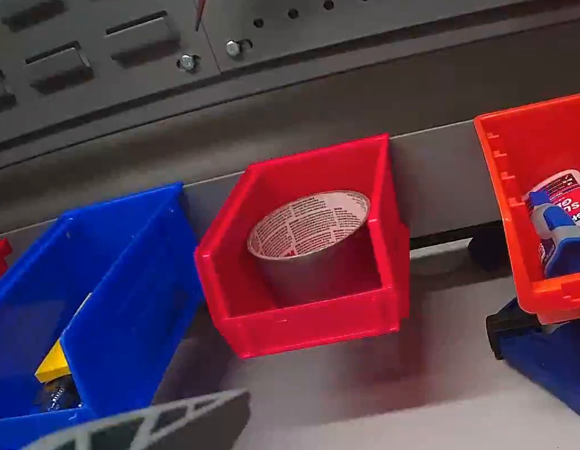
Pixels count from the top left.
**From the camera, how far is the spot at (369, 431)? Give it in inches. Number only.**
14.3

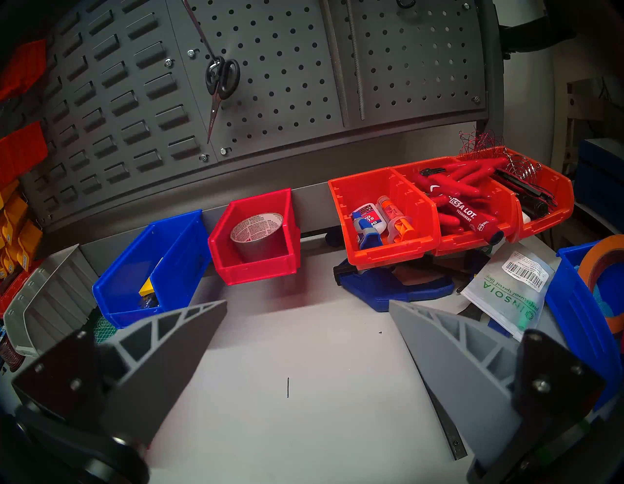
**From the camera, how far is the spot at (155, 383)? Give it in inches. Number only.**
2.4

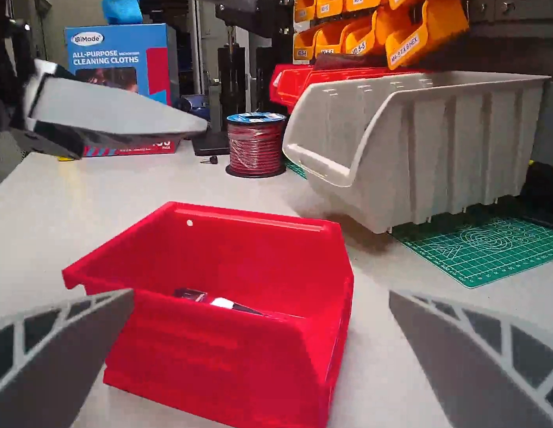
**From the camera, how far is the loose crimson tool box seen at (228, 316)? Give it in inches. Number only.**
6.5

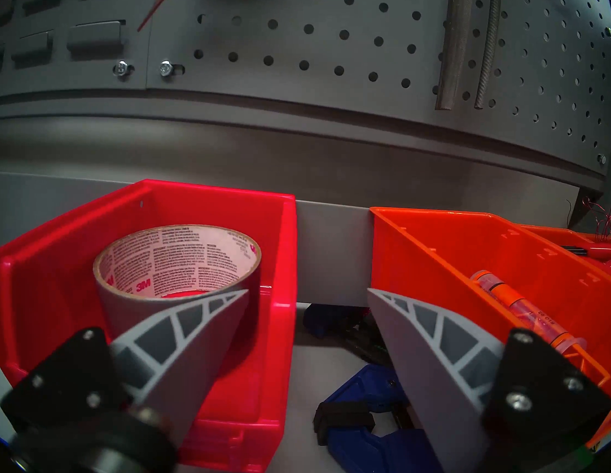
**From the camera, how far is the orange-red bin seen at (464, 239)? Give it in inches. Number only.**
7.5

